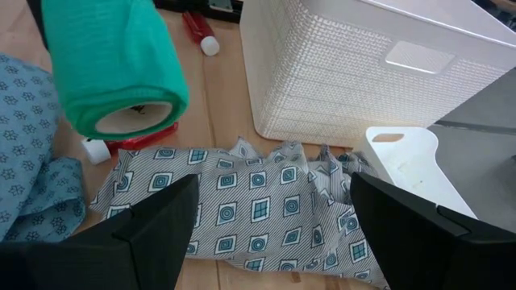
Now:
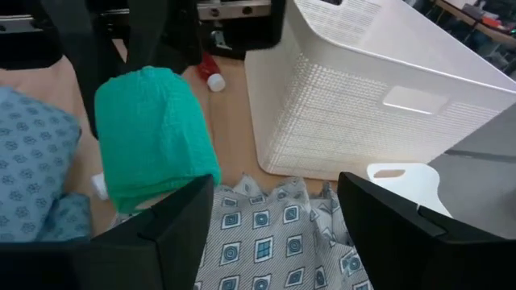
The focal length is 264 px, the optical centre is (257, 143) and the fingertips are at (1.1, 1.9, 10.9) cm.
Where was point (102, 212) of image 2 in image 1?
[95, 176]
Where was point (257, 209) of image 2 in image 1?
[254, 170]
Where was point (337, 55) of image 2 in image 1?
[339, 5]
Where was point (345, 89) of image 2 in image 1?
[346, 45]
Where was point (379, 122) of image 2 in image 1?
[380, 82]
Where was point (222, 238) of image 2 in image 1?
[218, 198]
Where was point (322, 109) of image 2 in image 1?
[321, 68]
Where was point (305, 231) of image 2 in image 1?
[302, 192]
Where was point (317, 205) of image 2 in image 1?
[314, 167]
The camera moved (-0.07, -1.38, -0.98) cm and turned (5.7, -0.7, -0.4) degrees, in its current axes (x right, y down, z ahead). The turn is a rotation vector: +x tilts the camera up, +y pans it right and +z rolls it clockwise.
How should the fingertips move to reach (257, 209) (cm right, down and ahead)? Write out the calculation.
Match in image 1: (254, 170)
Lens distortion: small
With the camera's turn undone = (254, 170) rotated by (-5.7, 0.7, 0.4) degrees = (257, 197)
Disparity in y = 197 − 209 = -12 px
Pixels from centre = 197 − 143 = 54 px
Depth = (focal length × move down − pixels from centre × move ahead) / disparity = (264 × (-1.38) − 54 × (-0.98)) / (-12) = (-364.32 − (-52.92)) / (-12) = -311.4 / (-12) = 25.9 cm
Right of the camera = (x − centre x) × depth / focal length = (257 − 257) × 25.9 / 264 = 0.0 cm
Down from the camera = (y − centre y) × depth / focal length = (209 − 143) × 25.9 / 264 = 6.5 cm
Offset = (right, down, depth) − fingertips = (0.0, 6.5, 25.9) − (1.1, 1.9, 10.9) = (-1.1, 4.6, 15.0) cm
Between the fingers? no
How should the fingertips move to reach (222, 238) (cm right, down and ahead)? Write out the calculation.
Match in image 1: (218, 198)
Lens distortion: small
With the camera's turn undone = (218, 198) rotated by (-5.7, 0.7, 0.4) degrees = (220, 226)
Disparity in y = 226 − 238 = -12 px
Pixels from centre = 226 − 143 = 83 px
Depth = (focal length × move down − pixels from centre × move ahead) / disparity = (264 × (-1.38) − 83 × (-0.98)) / (-12) = (-364.32 − (-81.34)) / (-12) = -282.98 / (-12) = 23.6 cm
Right of the camera = (x − centre x) × depth / focal length = (222 − 257) × 23.6 / 264 = -3.1 cm
Down from the camera = (y − centre y) × depth / focal length = (238 − 143) × 23.6 / 264 = 8.5 cm
Offset = (right, down, depth) − fingertips = (-3.1, 8.5, 23.6) − (1.1, 1.9, 10.9) = (-4.2, 6.6, 12.7) cm
Between the fingers? no
